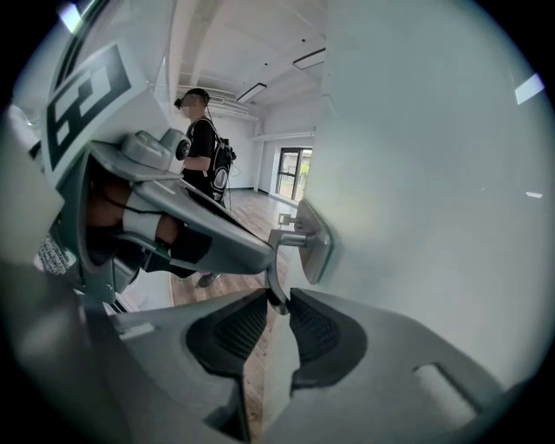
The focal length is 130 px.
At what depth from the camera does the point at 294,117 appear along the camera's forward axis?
3.19 meters

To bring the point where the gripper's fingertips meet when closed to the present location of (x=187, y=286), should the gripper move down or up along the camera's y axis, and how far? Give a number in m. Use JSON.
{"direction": "down", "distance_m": 0.617}

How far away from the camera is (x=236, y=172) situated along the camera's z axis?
471.4 centimetres

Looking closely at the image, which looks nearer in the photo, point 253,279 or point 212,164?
point 212,164

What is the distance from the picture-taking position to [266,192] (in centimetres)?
499.7

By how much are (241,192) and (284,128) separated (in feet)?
8.73

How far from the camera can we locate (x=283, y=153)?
4.34 metres

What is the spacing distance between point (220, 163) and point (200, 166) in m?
0.16

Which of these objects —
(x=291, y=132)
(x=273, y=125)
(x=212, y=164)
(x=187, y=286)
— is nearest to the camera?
(x=212, y=164)

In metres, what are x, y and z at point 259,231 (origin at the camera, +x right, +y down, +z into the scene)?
(-0.366, 0.174, 2.349)

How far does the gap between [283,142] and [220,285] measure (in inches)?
169.75

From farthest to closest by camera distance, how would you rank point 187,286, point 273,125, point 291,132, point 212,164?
point 273,125, point 291,132, point 187,286, point 212,164

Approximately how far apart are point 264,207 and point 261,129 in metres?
3.19

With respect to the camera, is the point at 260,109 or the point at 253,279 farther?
the point at 260,109

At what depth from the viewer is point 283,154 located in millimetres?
4364

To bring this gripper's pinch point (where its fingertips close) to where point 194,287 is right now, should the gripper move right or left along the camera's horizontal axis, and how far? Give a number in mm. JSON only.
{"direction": "left", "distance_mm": 871}

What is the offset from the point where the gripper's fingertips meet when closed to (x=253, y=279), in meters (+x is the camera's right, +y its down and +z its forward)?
(-0.283, 0.583, 1.259)

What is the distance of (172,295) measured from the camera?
96.8cm

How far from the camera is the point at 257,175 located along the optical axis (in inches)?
199.34

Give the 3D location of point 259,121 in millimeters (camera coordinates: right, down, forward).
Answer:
(-746, -3734, 4117)

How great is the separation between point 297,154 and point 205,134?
146.80 inches

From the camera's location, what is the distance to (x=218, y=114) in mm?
3338

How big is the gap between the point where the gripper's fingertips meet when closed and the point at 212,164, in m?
1.03

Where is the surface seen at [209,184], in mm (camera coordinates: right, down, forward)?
(-547, -297, 922)

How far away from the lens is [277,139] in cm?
383.9

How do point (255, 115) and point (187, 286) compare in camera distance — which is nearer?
point (187, 286)

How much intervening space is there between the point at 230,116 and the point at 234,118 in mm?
168
